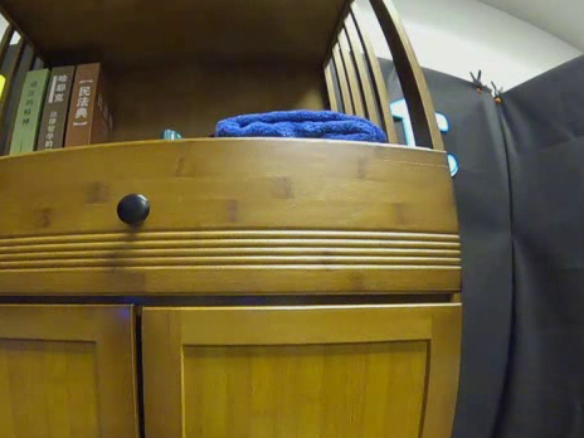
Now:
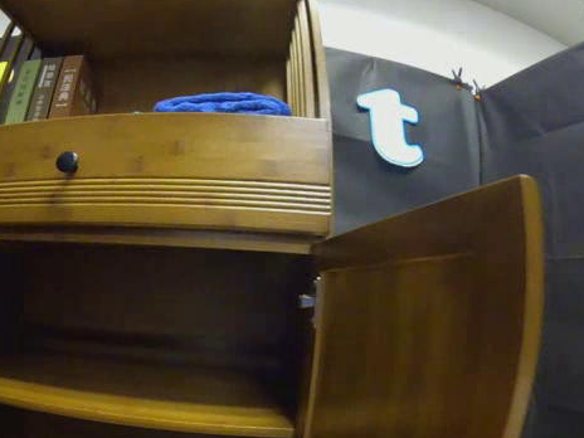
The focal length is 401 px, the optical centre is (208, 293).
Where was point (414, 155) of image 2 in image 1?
hidden
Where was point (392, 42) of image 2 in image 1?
hidden
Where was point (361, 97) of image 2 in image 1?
hidden
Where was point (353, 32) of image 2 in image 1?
hidden
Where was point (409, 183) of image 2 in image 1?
hidden
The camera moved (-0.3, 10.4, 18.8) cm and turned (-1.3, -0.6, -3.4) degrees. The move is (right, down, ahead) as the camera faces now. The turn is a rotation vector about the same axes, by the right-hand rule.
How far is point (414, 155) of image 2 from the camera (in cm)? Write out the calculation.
Match in image 1: hidden, so can't triangulate
Depth by eye ≈ 27.0 cm
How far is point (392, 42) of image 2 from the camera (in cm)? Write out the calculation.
Match in image 1: hidden, so can't triangulate
Depth by eye ≈ 28.7 cm
